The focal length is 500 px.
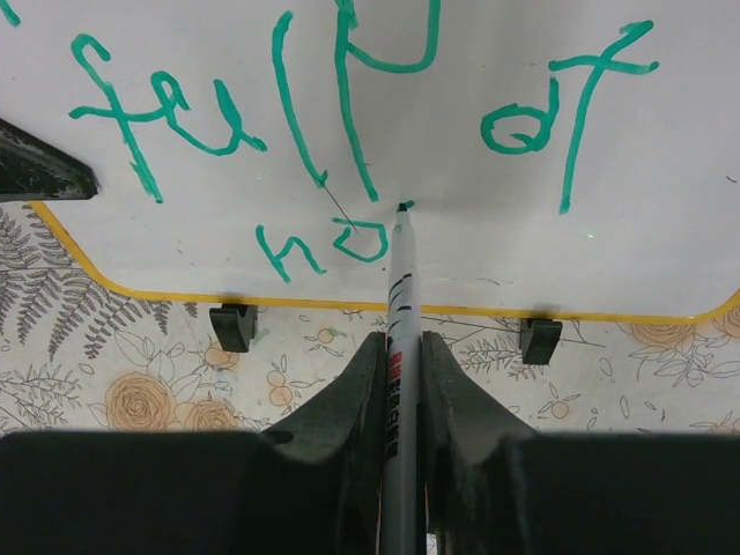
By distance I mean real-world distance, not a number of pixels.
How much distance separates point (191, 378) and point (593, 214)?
0.728 ft

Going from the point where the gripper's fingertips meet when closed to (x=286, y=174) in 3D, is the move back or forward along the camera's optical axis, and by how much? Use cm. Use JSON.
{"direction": "forward", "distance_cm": 3.1}

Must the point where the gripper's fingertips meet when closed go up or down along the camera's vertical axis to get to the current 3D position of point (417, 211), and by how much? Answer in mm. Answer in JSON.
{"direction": "up", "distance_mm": 45}

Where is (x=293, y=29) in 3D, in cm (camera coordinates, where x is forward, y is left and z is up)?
(13.5, 2.0, 6.6)

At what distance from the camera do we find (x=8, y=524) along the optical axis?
0.104ft

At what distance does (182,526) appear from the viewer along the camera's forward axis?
1.21 inches

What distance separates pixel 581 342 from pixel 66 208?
0.25 m

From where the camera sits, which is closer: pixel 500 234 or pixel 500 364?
pixel 500 234

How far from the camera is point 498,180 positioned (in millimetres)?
172

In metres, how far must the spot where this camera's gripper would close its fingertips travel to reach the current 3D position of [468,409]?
0.06

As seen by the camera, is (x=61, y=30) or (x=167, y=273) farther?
(x=167, y=273)

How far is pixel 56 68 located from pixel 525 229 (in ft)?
0.53

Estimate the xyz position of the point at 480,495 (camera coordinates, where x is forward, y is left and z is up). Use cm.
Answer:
(4.6, -1.0, -2.0)

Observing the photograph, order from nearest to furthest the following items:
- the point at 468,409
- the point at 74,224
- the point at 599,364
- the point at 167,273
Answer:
the point at 468,409 → the point at 74,224 → the point at 167,273 → the point at 599,364

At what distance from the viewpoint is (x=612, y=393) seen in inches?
10.17

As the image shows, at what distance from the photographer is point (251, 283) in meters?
0.24

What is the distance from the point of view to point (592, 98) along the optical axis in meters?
0.14

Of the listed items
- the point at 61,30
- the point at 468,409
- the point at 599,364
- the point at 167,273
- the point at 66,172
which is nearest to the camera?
the point at 468,409

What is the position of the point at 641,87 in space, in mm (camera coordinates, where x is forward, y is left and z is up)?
(138, -78, 55)

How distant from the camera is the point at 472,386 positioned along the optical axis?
10.1 cm

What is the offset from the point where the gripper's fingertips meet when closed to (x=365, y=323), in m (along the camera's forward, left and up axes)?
(0.120, 0.012, -0.004)

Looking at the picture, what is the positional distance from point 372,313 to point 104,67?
0.16 m

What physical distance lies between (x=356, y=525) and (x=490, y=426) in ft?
0.09

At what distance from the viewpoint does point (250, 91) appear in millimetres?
153

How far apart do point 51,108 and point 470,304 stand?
17.9 cm

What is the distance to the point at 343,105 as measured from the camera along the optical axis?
15.4 centimetres

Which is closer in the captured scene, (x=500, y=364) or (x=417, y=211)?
(x=417, y=211)
